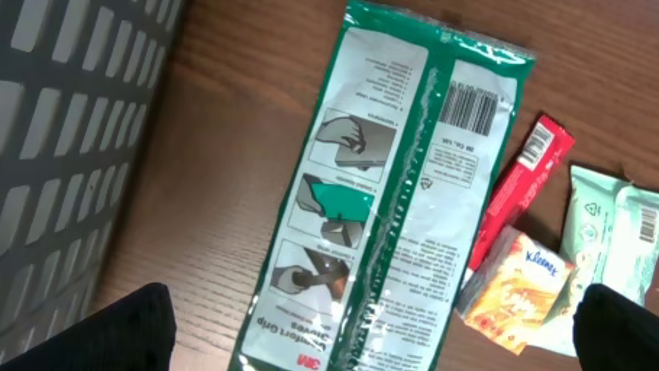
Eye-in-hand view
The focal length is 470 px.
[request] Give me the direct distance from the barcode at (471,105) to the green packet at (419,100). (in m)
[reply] about 0.04 metres
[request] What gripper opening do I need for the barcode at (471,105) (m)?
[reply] about 0.03 metres
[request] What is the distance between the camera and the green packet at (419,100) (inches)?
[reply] about 13 inches
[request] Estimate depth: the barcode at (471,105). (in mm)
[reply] about 328 millimetres
